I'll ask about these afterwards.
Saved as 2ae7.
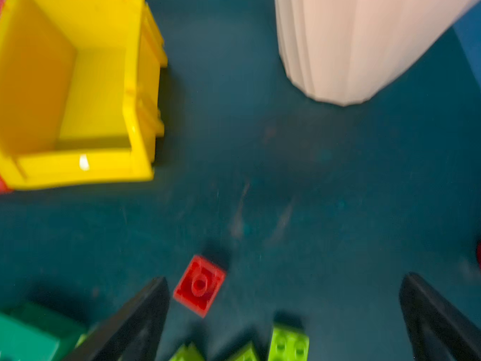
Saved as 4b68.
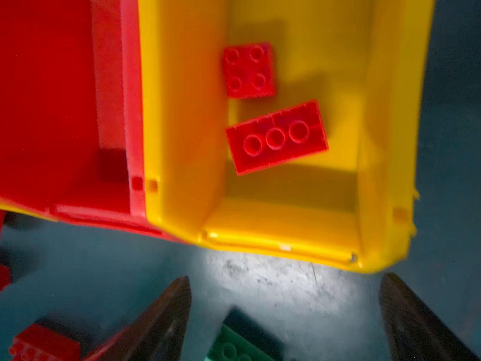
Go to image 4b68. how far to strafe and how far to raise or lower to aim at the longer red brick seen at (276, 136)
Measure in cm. Needs 0.4 cm left and 3.3 cm up to point at the longer red brick seen at (276, 136).
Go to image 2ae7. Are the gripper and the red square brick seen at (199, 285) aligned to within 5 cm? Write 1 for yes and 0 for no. 0
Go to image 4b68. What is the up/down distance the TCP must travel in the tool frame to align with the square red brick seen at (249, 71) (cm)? Nudge it 6.8 cm up.
